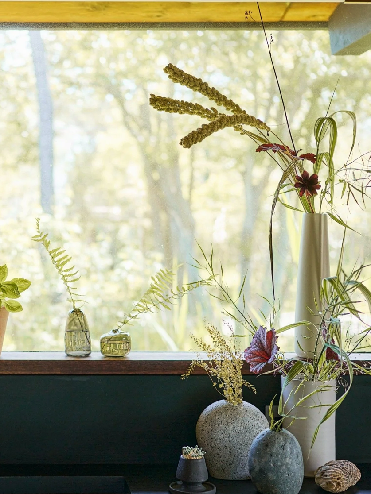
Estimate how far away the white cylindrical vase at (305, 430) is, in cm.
163.8
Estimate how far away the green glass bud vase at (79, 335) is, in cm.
184.5
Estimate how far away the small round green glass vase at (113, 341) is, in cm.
184.1
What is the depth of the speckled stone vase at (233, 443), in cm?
163.8
